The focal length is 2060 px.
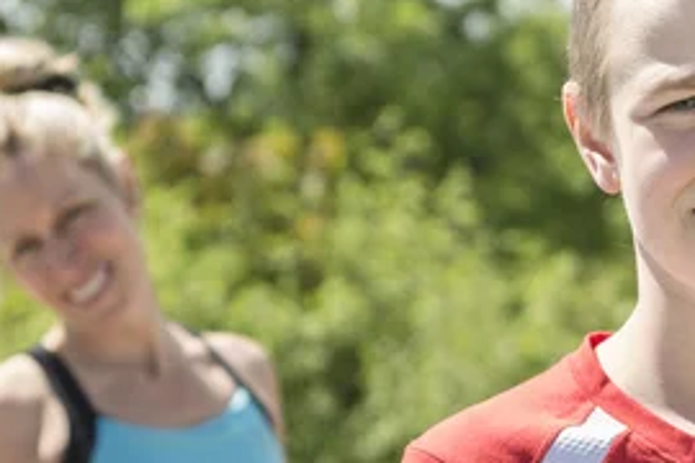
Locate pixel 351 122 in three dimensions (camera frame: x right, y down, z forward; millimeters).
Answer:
(56, -1515, 28660)

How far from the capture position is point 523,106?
93.4ft

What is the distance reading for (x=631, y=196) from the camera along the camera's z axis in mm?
1909

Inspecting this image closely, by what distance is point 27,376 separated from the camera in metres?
3.27

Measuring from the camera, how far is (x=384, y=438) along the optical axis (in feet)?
47.9

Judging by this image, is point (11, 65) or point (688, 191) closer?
point (688, 191)

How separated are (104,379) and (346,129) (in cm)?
2502

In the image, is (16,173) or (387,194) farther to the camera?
(387,194)

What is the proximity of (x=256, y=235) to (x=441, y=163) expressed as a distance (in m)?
8.98

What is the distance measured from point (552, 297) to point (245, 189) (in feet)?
22.1

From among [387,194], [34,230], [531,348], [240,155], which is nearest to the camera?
[34,230]

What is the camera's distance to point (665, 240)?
1.88m

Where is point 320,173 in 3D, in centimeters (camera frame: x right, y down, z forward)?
(-28, -60, 2163)

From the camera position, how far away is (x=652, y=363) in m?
1.96

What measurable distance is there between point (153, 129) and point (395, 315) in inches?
332

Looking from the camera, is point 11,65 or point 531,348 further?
point 531,348

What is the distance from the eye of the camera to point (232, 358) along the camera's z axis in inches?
140

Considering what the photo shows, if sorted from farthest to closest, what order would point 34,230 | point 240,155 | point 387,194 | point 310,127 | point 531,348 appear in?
point 310,127
point 240,155
point 387,194
point 531,348
point 34,230

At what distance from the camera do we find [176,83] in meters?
30.5

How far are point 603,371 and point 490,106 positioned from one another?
26803 millimetres

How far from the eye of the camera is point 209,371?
350 cm

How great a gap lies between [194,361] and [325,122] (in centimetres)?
2454

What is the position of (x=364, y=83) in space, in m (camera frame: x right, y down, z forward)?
(0.23, -2.01, 28.13)
